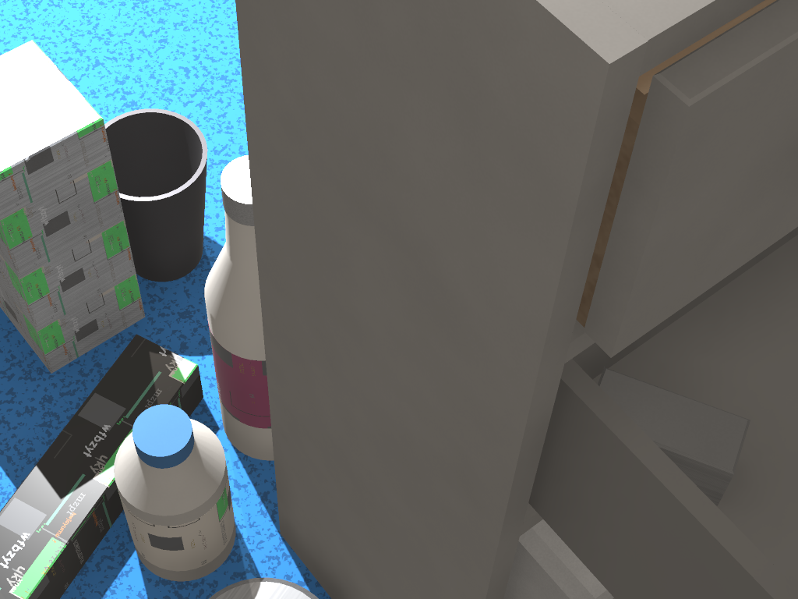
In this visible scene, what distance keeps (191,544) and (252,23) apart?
1.227 feet

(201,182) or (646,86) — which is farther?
(201,182)

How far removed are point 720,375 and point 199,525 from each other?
1.010 feet

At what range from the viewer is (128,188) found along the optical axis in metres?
0.889

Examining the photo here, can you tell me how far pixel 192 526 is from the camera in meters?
0.734

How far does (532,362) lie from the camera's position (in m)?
0.415

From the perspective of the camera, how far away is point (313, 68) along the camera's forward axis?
435 mm

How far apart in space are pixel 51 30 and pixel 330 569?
1.606ft

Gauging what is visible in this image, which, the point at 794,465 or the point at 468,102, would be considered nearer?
the point at 468,102

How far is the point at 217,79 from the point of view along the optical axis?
100.2 cm

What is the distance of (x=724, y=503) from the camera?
52.8 cm

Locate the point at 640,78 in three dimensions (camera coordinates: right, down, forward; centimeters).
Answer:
(8.3, -7.6, 47.5)

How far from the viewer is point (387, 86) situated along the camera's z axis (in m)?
0.400

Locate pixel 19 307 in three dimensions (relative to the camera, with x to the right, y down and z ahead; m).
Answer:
(-0.227, 0.005, 0.827)

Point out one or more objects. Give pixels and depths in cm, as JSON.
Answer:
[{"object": "bottle", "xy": [175, 494], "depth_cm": 71.2}]

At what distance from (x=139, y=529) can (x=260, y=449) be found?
10.3 cm

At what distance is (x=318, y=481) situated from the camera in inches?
26.79

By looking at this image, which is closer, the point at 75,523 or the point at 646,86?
the point at 646,86
